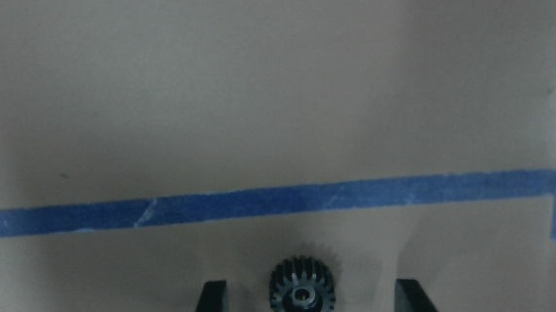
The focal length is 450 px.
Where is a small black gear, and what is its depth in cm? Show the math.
Location: (301, 281)
Edges: (269, 295), (333, 288)
Size in the image = √((333 - 269)² + (295 - 288)²) = 64 px
Real size ≈ 2.2 cm
Distance from the camera = focal length · real size / size in the image = 450 · 2.2 / 64 = 15.5 cm
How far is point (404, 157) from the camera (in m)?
0.15
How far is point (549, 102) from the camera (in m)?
0.14
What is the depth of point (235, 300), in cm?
16.1
